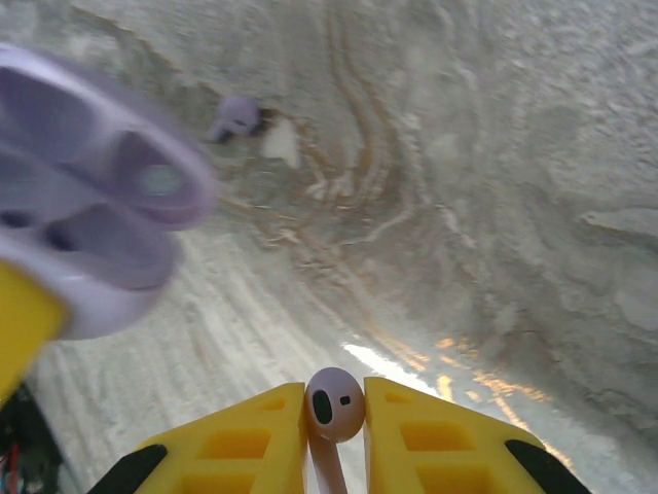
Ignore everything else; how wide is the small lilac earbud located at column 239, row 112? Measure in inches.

0.7 inches.

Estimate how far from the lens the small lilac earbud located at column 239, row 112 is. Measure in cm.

16.4 centimetres.

